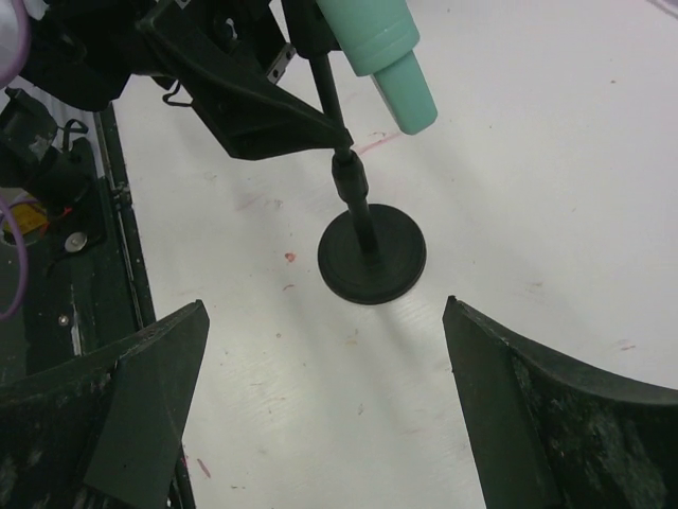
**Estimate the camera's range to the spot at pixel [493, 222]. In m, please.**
0.421

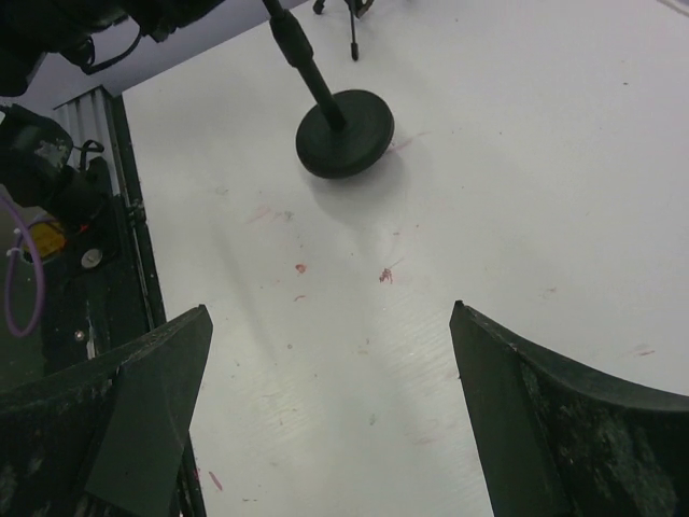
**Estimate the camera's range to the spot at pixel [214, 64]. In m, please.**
0.683

